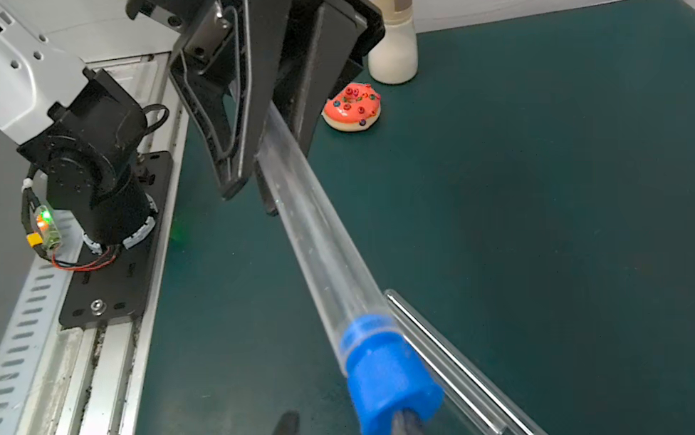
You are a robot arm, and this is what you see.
Work out which of the spot at pixel (615, 25) and the spot at pixel (376, 295) is closer to the camera.
Options: the spot at pixel (376, 295) | the spot at pixel (615, 25)
=> the spot at pixel (376, 295)
Which has more distance from the camera: the spot at pixel (626, 56) or the spot at pixel (365, 151)?
Options: the spot at pixel (626, 56) | the spot at pixel (365, 151)
=> the spot at pixel (626, 56)
Is the distance from the camera to the spot at pixel (80, 359) greater than the distance to the spot at pixel (313, 20)?
Options: Yes | No
=> Yes
how far is it the spot at pixel (313, 20) to the spot at pixel (626, 56)
Options: 46.7 inches | 12.2 inches | 23.9 inches
=> 23.9 inches
Does the spot at pixel (555, 352) fall at a range of less than 7.2 inches from the camera?
Options: No | Yes
=> No
Compute the norm of the vector from the spot at pixel (80, 359) to the spot at pixel (365, 151).
Options: 13.1 inches | 7.3 inches | 23.7 inches
=> 13.1 inches
